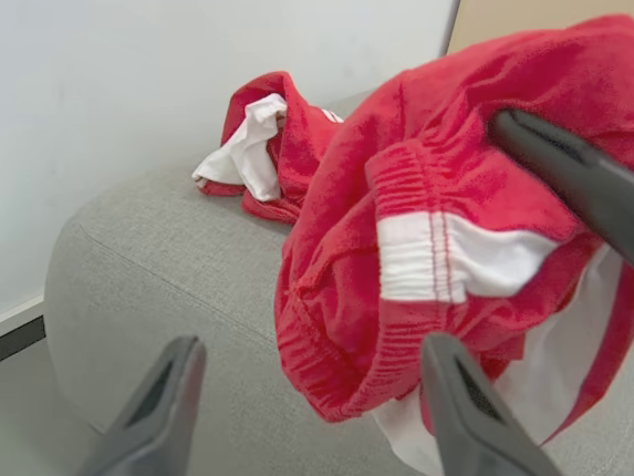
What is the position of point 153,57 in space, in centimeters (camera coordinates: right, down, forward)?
(-23.7, -26.0, 81.2)

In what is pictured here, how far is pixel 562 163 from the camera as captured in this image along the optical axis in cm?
15.4

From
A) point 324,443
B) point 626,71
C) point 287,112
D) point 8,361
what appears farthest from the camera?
point 8,361

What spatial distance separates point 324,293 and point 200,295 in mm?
291

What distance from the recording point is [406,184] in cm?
15.1

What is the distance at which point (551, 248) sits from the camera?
0.150 metres

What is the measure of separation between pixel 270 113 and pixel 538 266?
0.339m

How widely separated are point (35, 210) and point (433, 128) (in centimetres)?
70.3

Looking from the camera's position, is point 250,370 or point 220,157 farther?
point 220,157

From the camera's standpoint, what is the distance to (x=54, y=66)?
2.261 ft

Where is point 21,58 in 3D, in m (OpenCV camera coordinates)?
(-0.347, -0.211, 0.650)

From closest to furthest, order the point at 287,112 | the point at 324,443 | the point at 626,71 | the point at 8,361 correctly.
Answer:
the point at 626,71 → the point at 324,443 → the point at 287,112 → the point at 8,361

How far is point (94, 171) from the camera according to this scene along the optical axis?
79.6cm

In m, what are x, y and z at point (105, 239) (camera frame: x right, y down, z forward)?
(-0.193, 0.002, 0.493)

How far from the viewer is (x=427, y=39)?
5.254ft

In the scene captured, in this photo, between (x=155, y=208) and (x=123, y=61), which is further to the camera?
(x=123, y=61)

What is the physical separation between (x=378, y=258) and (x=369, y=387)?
0.038 meters

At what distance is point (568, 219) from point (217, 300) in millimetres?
325

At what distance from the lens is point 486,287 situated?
14.5cm

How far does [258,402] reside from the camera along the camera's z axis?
1.315ft

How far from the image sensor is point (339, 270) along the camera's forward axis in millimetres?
163

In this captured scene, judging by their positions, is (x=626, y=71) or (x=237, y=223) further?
(x=237, y=223)

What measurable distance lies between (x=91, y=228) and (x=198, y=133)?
0.477 m
